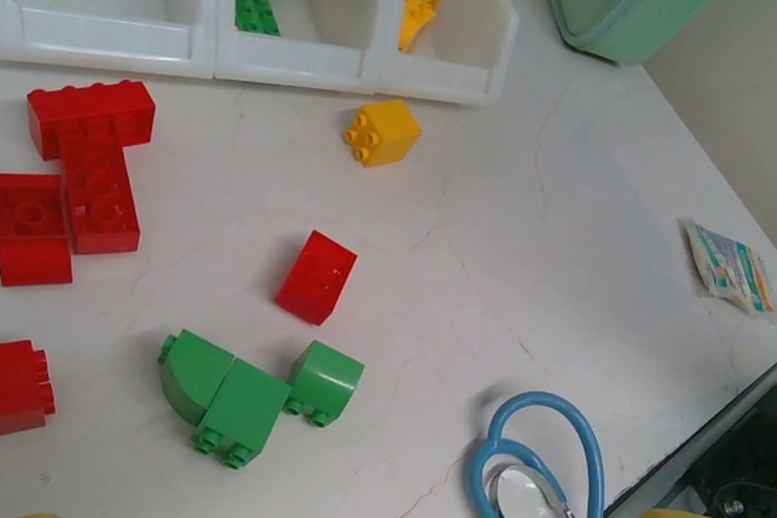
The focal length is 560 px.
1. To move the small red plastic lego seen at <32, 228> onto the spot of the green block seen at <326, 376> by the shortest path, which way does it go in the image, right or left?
Right.
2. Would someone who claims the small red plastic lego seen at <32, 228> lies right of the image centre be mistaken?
Yes.
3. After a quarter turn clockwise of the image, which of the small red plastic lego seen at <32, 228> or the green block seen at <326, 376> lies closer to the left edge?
The green block.
